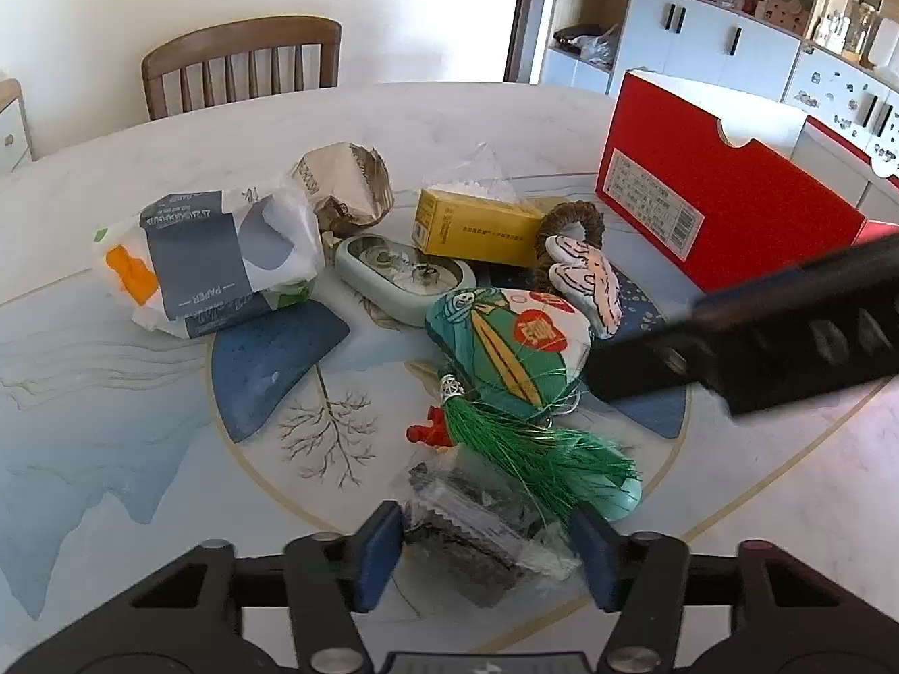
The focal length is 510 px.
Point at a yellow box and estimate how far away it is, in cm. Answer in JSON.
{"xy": [455, 227], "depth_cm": 24.6}
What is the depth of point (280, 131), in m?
0.397
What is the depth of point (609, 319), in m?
0.237
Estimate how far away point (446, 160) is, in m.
0.382
